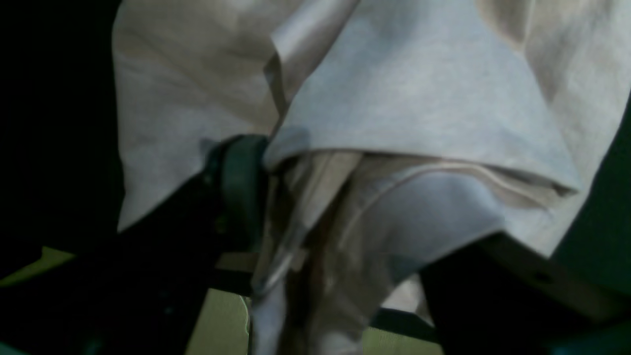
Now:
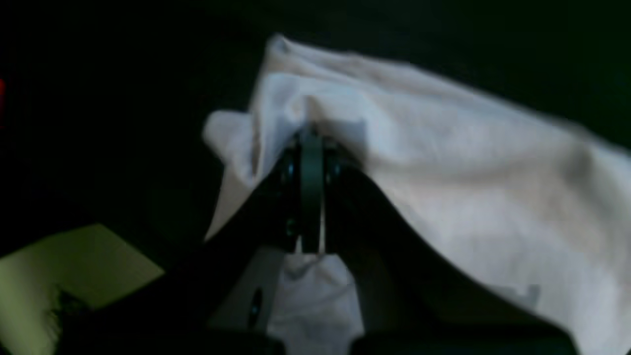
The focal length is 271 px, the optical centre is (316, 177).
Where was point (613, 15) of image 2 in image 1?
out of view
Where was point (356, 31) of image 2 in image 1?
out of view
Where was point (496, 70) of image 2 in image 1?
out of view
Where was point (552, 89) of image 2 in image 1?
out of view
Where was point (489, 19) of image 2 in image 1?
out of view
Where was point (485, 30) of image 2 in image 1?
out of view
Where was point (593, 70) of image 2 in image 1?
out of view
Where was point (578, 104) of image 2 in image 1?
out of view
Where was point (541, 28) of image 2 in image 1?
out of view
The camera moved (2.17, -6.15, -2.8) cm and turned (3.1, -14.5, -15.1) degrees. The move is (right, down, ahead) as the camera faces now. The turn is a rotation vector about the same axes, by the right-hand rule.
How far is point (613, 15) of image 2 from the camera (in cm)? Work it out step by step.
Same point in image 1: out of view, so can't triangulate
Depth ≈ 11.8 cm
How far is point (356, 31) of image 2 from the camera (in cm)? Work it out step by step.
Same point in image 1: out of view, so can't triangulate
Depth ≈ 14.8 cm
